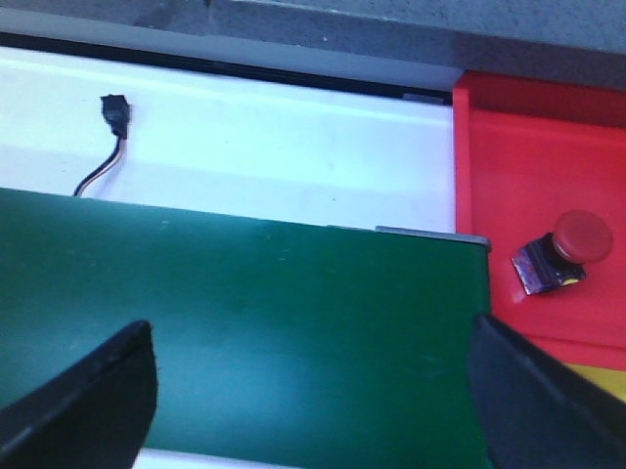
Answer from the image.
* **sideways alignment to the red button:** Right 176 mm
* **sideways alignment to the red tray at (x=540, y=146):** Right 206 mm
